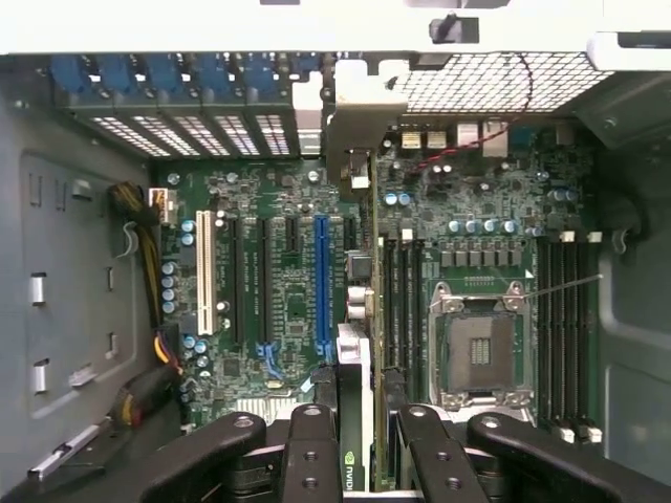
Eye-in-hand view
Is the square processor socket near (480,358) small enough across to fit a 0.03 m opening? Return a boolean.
False

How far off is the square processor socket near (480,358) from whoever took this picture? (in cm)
Around 30.3 cm.

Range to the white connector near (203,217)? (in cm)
Around 28.4 cm.

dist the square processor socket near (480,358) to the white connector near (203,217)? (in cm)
Around 22.4 cm.

